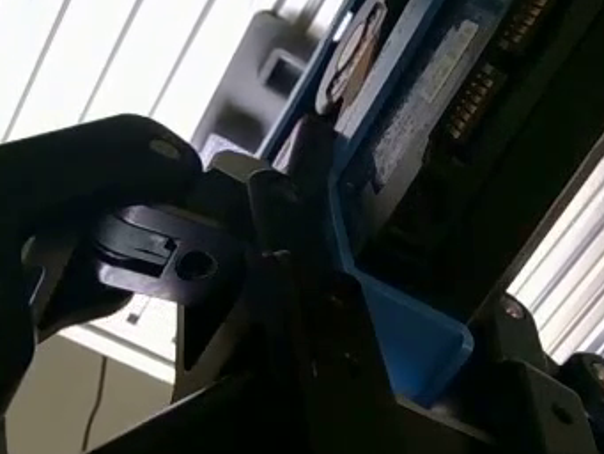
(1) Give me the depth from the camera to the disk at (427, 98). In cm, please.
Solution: 12.1 centimeters
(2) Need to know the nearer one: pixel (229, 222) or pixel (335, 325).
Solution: Pixel (335, 325)
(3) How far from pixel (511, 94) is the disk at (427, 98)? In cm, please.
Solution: 1.7 centimeters
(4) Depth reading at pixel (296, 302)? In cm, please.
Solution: 9.2 centimeters
